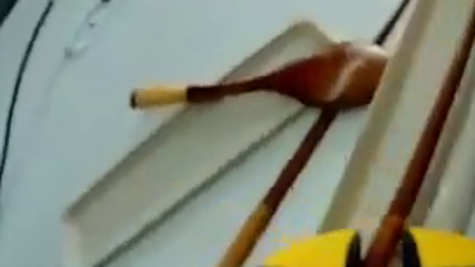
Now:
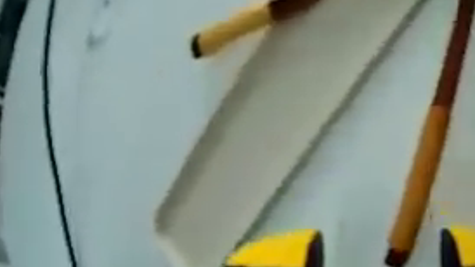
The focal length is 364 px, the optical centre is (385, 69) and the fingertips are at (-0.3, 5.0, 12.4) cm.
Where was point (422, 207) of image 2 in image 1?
out of view
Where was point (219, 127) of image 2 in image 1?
[131, 162]
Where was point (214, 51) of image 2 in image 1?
[144, 106]
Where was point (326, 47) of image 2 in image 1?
[214, 135]
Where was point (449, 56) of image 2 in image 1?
[285, 171]
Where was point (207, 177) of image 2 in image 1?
[111, 195]
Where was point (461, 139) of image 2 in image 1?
[273, 235]
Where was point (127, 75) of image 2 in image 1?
[85, 94]
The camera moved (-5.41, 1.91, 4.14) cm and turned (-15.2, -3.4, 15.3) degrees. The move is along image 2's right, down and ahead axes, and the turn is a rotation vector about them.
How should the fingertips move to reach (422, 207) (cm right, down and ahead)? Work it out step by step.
Same point in image 1: out of view, so can't triangulate
Depth by eye ≈ 12.5 cm
Right of the camera ≈ 1.3 cm
Down from the camera ≈ 5.0 cm
From the fingertips = (right, down, depth) - fingertips = (1.3, 5.0, 12.5) - (-0.3, 5.0, 12.4) = (1.6, 0.0, 0.1) cm
Is that point where the fingertips would close? yes
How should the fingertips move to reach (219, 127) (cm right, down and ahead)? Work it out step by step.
Same point in image 1: (131, 162)
Lens distortion: too large to triangulate
Depth by eye ≈ 17.2 cm
Right of the camera ≈ -8.6 cm
Down from the camera ≈ 3.0 cm
From the fingertips = (right, down, depth) - fingertips = (-8.6, 3.0, 17.2) - (-0.3, 5.0, 12.4) = (-8.3, -2.0, 4.8) cm
Is that point where the fingertips would close? no
